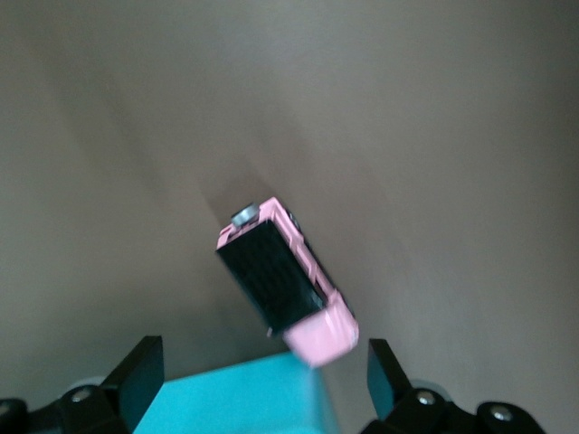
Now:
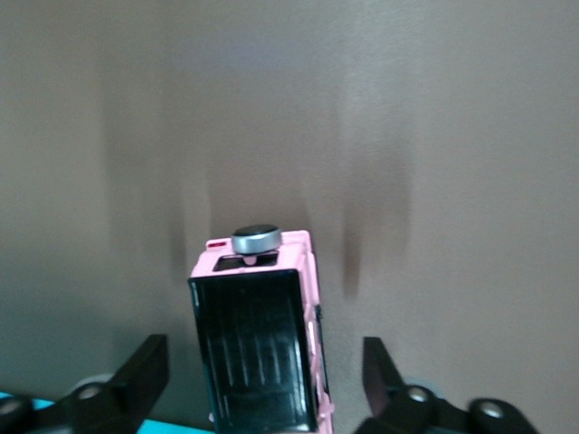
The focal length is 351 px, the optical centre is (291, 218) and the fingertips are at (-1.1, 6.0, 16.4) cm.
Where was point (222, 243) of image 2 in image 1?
[228, 229]
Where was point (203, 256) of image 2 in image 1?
[219, 239]
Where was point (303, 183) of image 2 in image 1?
[252, 161]
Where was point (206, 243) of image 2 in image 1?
[220, 233]
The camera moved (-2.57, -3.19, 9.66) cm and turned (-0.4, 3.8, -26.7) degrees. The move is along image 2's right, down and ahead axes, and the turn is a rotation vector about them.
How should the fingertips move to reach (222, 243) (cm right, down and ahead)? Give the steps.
Match in image 1: (228, 229)
Lens distortion: small
Without the rotation = (228, 229) rotated by (0.4, -3.8, 26.7) degrees = (207, 191)
Parallax in y = 191 - 243 = -52 px
Pixels from centre = 191 - 218 = -27 px
Depth = (focal length × move down - pixels from centre × move ahead) / parallax = (351 × (-3.19) - (-27) × 9.66) / (-52) = (-1119.69 - (-260.82)) / (-52) = -858.87 / (-52) = 16.5 cm
Right of the camera = (x - centre x) × depth / focal length = (222 - 291) × 16.5 / 351 = -3.2 cm
Down from the camera = (y - centre y) × depth / focal length = (243 - 218) × 16.5 / 351 = 1.2 cm
Offset = (right, down, depth) - fingertips = (-3.2, 1.2, 16.5) - (-1.1, 6.0, 16.4) = (-2.1, -4.8, 0.1) cm
If I closed now, would that point be between the fingertips? no
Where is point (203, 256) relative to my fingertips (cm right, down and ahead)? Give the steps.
Match in image 1: (219, 239)
Lens distortion: small
Without the rotation = (219, 239) rotated by (0.4, -3.8, 26.7) degrees = (194, 196)
Parallax in y = 196 - 256 = -60 px
Pixels from centre = 196 - 218 = -22 px
Depth = (focal length × move down - pixels from centre × move ahead) / parallax = (351 × (-3.19) - (-22) × 9.66) / (-60) = (-1119.69 - (-212.52)) / (-60) = -907.17 / (-60) = 15.1 cm
Right of the camera = (x - centre x) × depth / focal length = (203 - 291) × 15.1 / 351 = -3.8 cm
Down from the camera = (y - centre y) × depth / focal length = (256 - 218) × 15.1 / 351 = 1.6 cm
Offset = (right, down, depth) - fingertips = (-3.8, 1.6, 15.1) - (-1.1, 6.0, 16.4) = (-2.7, -4.4, -1.3) cm
If I closed now, would that point be between the fingertips? no
